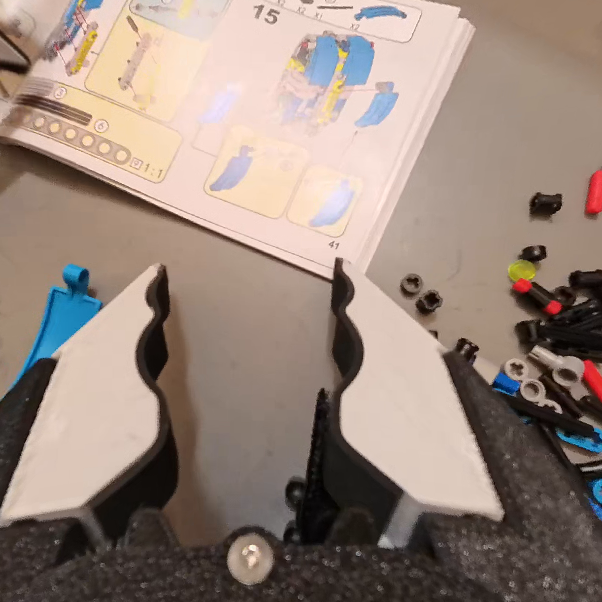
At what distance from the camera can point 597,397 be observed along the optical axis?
5.67 inches

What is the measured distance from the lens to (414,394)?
3.30 inches

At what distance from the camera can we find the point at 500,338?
0.152m

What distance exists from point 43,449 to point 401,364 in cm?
7.3

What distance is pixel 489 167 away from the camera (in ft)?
0.548

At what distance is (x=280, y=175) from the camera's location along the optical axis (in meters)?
0.166

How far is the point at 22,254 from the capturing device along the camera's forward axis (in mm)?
165

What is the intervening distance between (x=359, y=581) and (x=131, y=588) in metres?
0.028

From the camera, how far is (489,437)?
7.6 cm

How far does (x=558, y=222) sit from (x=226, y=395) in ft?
0.462

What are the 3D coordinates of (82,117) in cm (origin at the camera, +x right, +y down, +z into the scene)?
(-9.7, -8.1, 16.5)

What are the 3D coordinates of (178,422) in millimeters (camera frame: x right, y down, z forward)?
(-48, 47, 148)

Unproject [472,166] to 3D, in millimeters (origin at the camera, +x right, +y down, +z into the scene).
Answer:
(67, -53, 168)

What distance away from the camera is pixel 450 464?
2.77 inches

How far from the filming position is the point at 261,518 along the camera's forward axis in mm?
140

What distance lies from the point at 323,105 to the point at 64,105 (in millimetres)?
114
